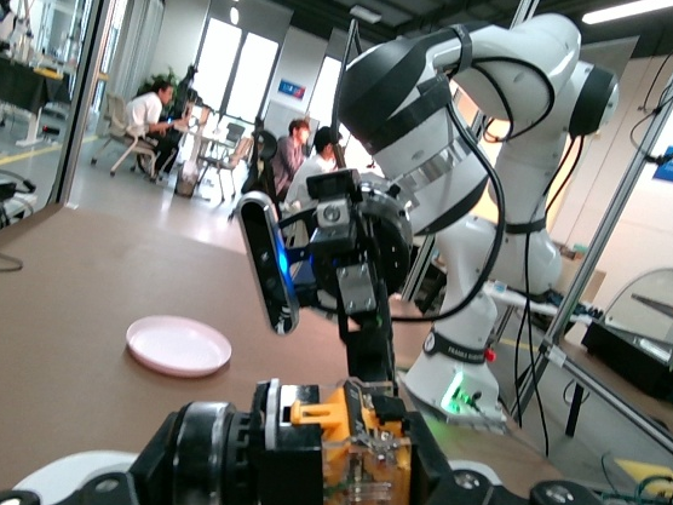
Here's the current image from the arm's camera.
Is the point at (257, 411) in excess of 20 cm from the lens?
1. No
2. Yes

1.

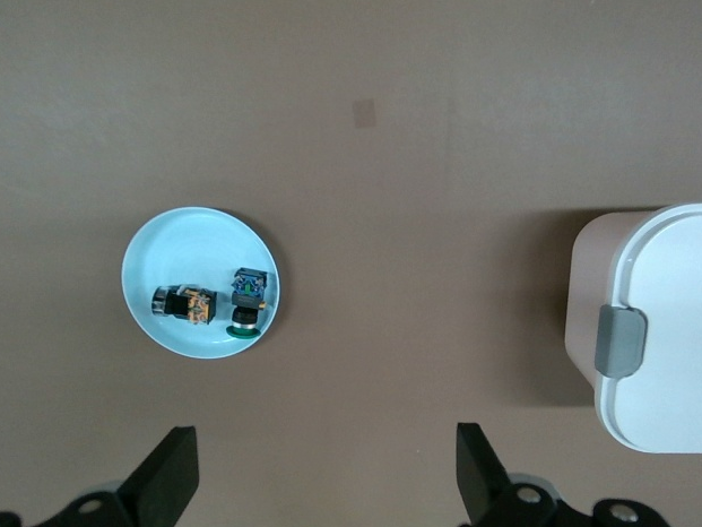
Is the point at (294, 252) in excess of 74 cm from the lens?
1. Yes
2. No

2.

